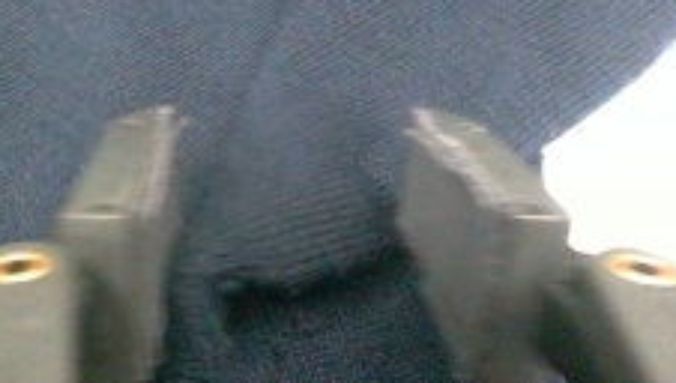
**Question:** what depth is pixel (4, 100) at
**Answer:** Its depth is about 12.0 cm.

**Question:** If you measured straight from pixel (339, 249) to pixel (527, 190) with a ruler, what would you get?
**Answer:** That's roughly 3.0 cm.

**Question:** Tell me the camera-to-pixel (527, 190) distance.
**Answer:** Maybe 8.1 cm.

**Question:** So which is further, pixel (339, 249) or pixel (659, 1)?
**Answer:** Pixel (659, 1) lies farther out.

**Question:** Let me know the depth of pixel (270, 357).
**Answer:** The depth is 9.2 cm.

